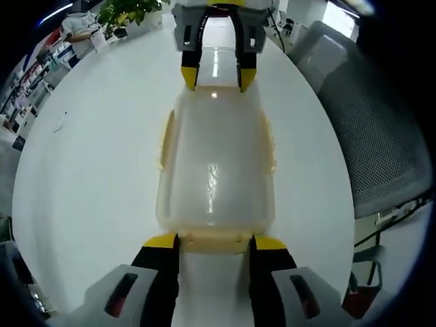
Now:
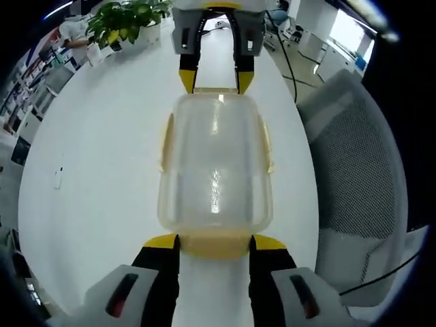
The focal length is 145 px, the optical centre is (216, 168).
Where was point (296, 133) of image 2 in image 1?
[287, 64]
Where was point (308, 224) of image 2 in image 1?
[319, 117]
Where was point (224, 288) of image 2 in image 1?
[247, 173]
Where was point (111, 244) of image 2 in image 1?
[103, 146]
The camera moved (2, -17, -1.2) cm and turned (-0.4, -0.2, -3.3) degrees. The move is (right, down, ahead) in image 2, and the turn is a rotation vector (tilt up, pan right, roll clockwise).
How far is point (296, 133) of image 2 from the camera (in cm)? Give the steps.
In image 1: (287, 64)
Lens distortion: too large to triangulate
Depth by eye ≈ 25.6 cm
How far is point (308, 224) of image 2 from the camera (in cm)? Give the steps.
In image 1: (319, 117)
Lens distortion: too large to triangulate
Depth by eye ≈ 19.3 cm
